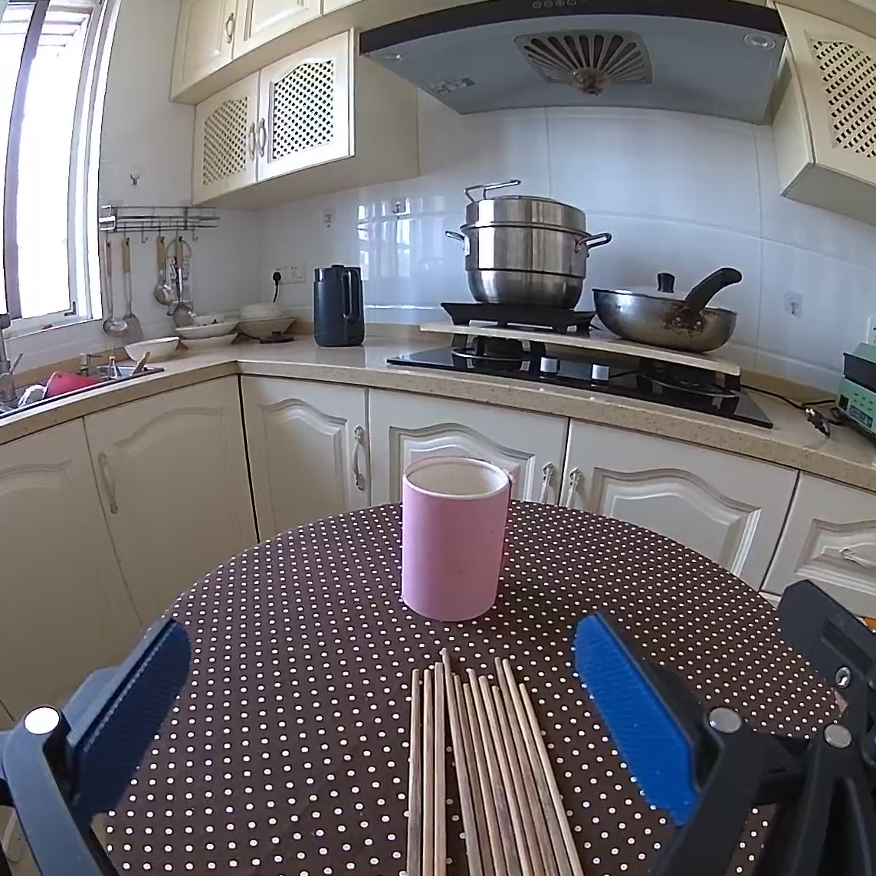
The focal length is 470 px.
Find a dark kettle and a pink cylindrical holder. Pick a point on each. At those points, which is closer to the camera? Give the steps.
Dark kettle: at (337, 306), depth ~ 124.9 cm
Pink cylindrical holder: at (455, 545), depth ~ 36.9 cm
Comparison: 36.9 < 124.9
Answer: pink cylindrical holder
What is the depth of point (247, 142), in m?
1.200
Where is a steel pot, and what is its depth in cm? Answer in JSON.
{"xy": [522, 256], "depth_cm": 87.1}
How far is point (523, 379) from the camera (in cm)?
82.3
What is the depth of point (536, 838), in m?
0.191
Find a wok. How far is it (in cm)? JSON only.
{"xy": [665, 314], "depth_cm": 71.0}
